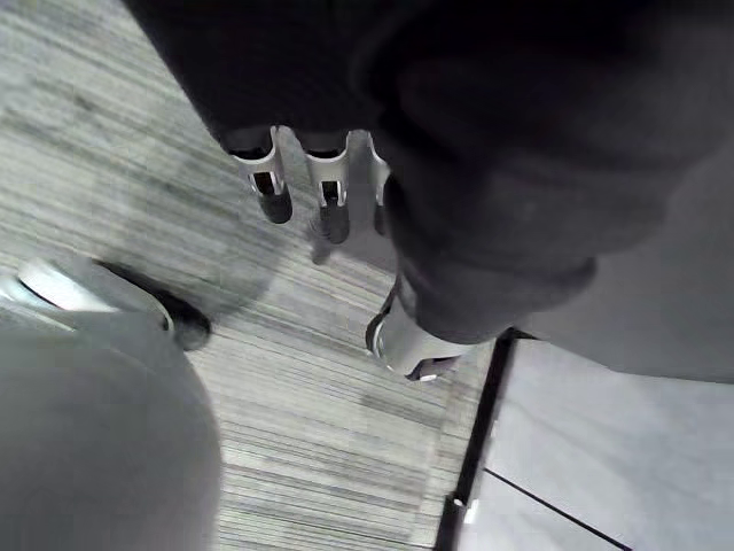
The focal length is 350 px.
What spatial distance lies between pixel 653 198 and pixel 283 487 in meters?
0.705

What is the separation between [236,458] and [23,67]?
66.2 cm

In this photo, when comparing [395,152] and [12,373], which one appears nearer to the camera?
[395,152]

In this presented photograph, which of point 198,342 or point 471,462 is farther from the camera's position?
point 471,462

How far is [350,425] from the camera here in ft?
2.146

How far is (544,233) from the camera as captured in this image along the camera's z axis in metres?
0.065

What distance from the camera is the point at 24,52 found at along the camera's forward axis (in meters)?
0.472

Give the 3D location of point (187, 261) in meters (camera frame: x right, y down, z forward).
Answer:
(-0.295, -0.039, 0.544)

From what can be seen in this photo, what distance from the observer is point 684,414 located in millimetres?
466

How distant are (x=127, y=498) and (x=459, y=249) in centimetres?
12.4

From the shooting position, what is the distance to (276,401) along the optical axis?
605 millimetres

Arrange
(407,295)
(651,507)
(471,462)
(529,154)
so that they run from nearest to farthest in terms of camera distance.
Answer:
(529,154)
(407,295)
(651,507)
(471,462)

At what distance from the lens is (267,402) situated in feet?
1.965

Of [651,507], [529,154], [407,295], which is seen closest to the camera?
[529,154]

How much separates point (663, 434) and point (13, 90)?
1023 millimetres

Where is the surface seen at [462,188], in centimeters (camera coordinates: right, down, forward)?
(1.6, -1.8, 6.3)

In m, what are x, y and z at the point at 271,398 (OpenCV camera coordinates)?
(-0.181, 0.196, 0.600)

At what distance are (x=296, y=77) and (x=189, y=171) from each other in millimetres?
561

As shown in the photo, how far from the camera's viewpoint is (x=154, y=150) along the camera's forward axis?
52.2 centimetres

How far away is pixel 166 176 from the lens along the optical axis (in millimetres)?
529

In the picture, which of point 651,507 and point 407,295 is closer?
point 407,295

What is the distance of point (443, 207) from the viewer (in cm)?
6.8
